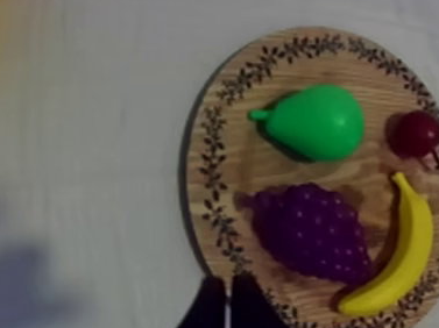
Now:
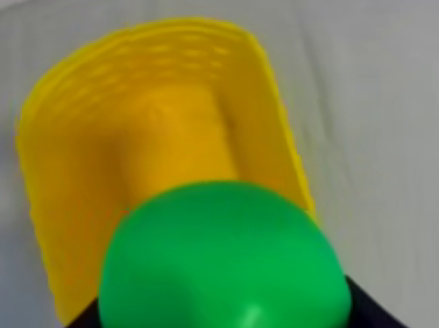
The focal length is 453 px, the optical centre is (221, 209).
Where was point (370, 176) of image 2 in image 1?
[89, 25]
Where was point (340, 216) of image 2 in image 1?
[49, 56]
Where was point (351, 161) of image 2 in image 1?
[73, 10]
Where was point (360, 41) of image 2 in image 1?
out of view
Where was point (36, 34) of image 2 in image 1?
out of view
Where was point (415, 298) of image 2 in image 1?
[116, 150]
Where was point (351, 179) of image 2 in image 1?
[68, 25]
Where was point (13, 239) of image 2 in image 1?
out of view
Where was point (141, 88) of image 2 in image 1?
out of view
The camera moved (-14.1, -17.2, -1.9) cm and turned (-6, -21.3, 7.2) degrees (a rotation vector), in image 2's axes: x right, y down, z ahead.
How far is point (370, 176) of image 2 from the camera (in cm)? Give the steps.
Same point in image 1: (89, 25)
Lens distortion: too large to triangulate
Estimated depth ≈ 40.3 cm
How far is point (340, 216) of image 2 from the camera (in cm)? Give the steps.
Same point in image 1: (49, 56)
Lens distortion: too large to triangulate
Estimated depth ≈ 40.5 cm
